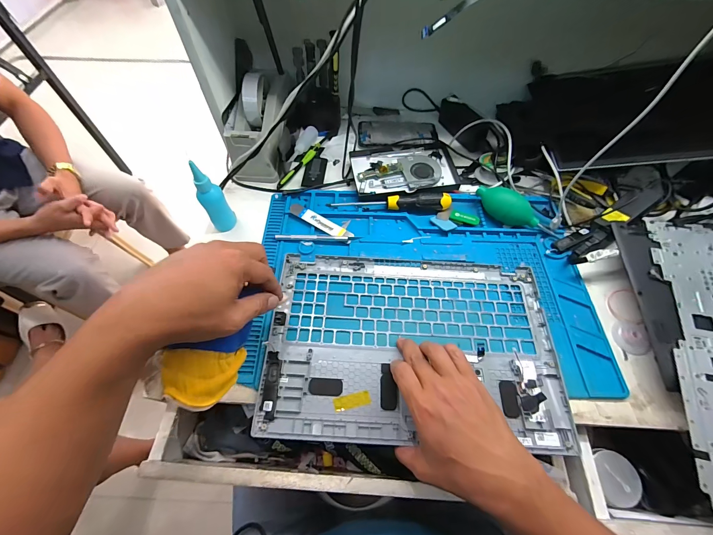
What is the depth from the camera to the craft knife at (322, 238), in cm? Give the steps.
Edges: (274, 236), (358, 239)
Real size across the view ≈ 13.0 cm
Apparent size = √((358 - 274)² + (239 - 236)²) = 84 px
Focal length ≈ 300 px
Depth = focal length × real size / apparent size = 300 × 13.0 / 84 = 46.4 cm
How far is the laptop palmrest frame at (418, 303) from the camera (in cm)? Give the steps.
Edges: (260, 378), (567, 396)
Real size across the view ≈ 39.8 cm
Apparent size = √((567 - 260)² + (396 - 378)²) = 308 px
Depth = focal length × real size / apparent size = 300 × 39.8 / 308 = 38.8 cm
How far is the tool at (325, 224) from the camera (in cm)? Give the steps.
Edges: (290, 205), (353, 237)
Real size across the view ≈ 11.4 cm
Apparent size = √((353 - 290)² + (237 - 205)²) = 71 px
Depth = focal length × real size / apparent size = 300 × 11.4 / 71 = 48.2 cm
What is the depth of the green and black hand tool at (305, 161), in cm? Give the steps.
Edges: (276, 187), (332, 135)
Real size across the view ≈ 13.9 cm
Apparent size = √((332 - 276)² + (187 - 135)²) = 76 px
Depth = focal length × real size / apparent size = 300 × 13.9 / 76 = 54.9 cm
